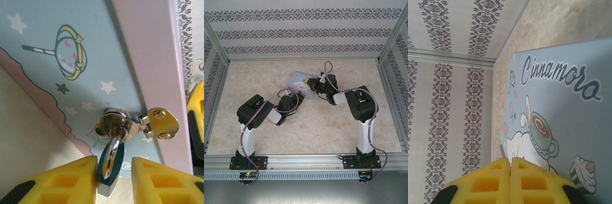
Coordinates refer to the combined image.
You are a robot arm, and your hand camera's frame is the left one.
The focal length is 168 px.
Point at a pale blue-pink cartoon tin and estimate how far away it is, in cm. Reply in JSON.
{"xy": [86, 55], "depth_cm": 6.0}
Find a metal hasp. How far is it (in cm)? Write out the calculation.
Location: (161, 123)
Edge pixels: (96, 124), (178, 124)
Size in the image = 178 − 96 = 82 px
Real size ≈ 3.8 cm
Distance from the camera = focal length × real size ÷ size in the image = 168 × 3.8 ÷ 82 = 7.8 cm
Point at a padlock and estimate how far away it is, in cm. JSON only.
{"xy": [104, 176], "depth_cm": 7.9}
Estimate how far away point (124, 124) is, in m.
0.076
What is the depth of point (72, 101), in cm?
8.1
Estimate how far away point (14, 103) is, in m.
0.080
